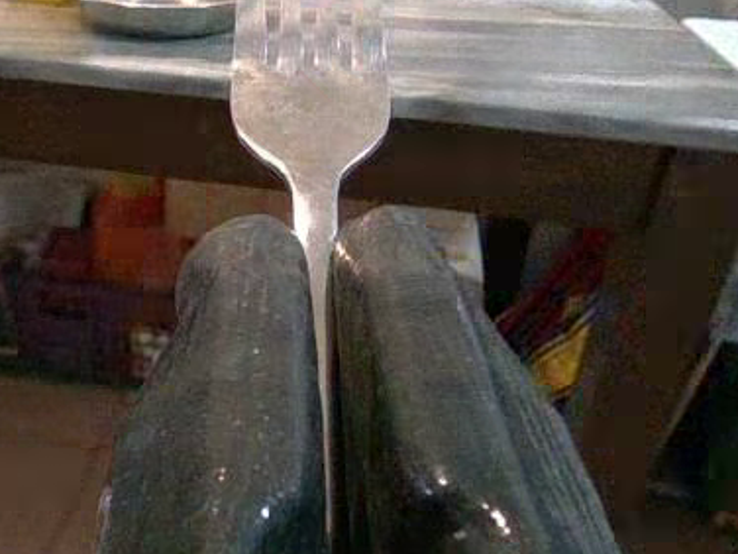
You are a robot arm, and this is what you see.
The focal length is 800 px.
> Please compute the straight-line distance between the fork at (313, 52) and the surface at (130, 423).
7.9 centimetres.
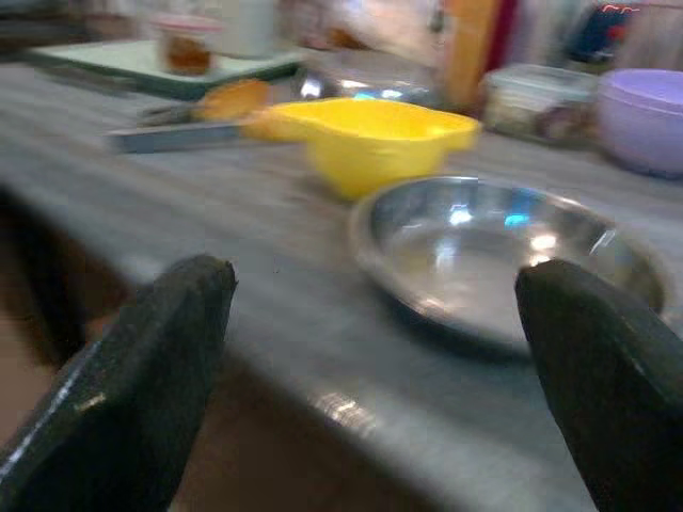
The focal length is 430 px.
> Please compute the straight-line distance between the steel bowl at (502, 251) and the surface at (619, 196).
16.4 centimetres.
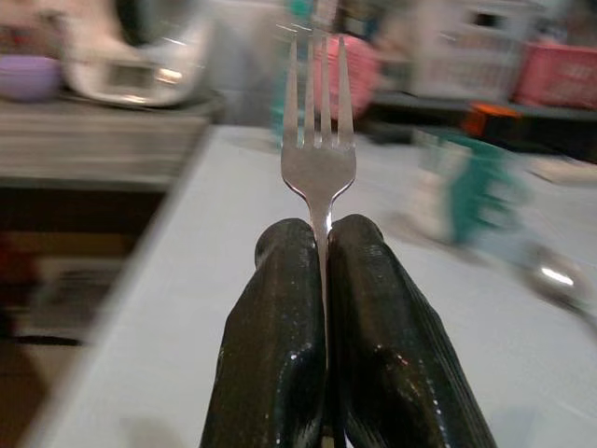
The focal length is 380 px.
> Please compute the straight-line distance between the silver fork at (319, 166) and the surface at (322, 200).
1.4 centimetres.
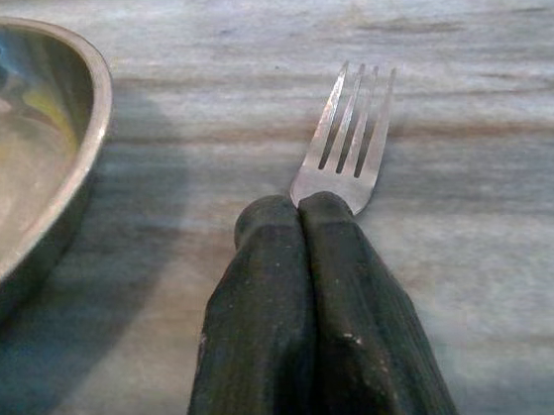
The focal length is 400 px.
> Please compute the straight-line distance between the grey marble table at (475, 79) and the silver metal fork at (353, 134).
5.2 centimetres.
